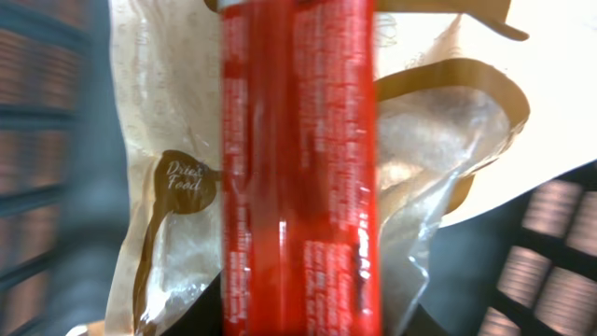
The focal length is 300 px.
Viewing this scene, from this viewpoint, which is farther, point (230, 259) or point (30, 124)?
point (30, 124)

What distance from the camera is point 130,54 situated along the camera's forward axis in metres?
0.15

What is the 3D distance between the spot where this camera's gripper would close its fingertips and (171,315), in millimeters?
83

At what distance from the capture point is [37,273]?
151 millimetres

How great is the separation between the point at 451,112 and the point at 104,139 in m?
0.18

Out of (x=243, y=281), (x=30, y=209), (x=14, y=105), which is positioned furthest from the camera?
(x=30, y=209)

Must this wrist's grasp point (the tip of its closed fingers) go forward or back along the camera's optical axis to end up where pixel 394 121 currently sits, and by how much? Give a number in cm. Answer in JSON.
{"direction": "forward", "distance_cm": 4.4}

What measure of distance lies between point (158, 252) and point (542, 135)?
0.625 feet

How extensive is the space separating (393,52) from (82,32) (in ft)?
0.47

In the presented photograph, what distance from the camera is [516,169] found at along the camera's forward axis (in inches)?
5.78

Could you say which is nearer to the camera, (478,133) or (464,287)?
(478,133)

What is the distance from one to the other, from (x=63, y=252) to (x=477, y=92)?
223mm

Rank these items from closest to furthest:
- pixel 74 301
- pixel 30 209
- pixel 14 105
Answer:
pixel 14 105 < pixel 30 209 < pixel 74 301

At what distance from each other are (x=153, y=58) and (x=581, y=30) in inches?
7.64

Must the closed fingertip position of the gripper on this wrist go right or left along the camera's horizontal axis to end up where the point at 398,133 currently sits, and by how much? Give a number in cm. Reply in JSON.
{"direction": "right", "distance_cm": 4.7}

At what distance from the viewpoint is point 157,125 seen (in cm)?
14.7

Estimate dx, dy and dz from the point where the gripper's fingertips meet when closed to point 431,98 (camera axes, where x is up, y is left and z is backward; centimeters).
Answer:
(6.6, -6.2, -4.5)

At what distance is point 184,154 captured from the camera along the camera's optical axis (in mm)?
147

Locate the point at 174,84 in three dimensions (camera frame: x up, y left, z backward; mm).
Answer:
(40, 60, -145)

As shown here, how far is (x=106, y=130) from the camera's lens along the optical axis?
160 millimetres

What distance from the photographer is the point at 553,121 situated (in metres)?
0.14

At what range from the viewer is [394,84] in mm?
140

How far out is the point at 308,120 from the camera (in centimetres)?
6.0

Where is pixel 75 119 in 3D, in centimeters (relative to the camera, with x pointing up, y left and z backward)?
(2.5, 11.3, -15.0)

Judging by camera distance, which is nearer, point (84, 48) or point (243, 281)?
point (243, 281)

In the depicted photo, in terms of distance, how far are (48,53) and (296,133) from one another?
0.438 ft

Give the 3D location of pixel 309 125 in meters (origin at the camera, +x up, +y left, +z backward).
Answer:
(0.009, -0.002, -0.060)
